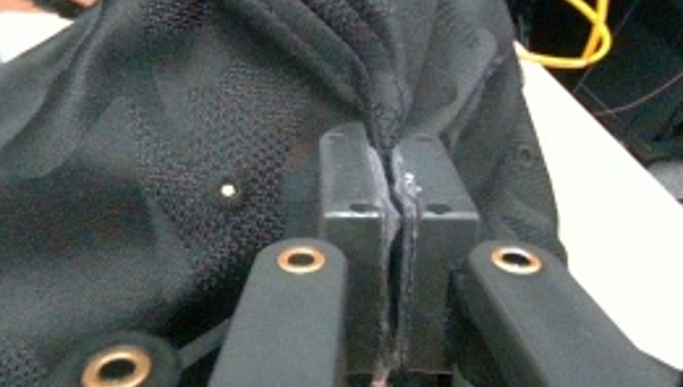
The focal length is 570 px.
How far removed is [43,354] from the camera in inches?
3.64

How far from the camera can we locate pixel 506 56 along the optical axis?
0.545 ft

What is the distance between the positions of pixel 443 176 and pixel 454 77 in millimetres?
62

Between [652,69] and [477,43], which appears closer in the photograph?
[477,43]

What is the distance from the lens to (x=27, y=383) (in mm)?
91

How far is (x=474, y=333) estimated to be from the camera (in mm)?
78

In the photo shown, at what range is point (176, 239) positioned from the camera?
0.103m

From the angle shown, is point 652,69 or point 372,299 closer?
point 372,299

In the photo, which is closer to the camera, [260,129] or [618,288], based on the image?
[260,129]

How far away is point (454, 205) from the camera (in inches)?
3.32

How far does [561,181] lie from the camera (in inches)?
21.99

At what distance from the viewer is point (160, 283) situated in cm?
9.9

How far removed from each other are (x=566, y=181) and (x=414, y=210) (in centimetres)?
52.1

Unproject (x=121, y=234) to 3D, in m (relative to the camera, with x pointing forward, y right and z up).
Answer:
(0.102, -0.040, -0.007)

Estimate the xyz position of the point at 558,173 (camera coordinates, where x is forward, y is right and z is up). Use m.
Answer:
(0.567, 0.213, 0.020)

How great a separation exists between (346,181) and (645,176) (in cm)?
61.1

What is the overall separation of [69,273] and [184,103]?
0.123 feet
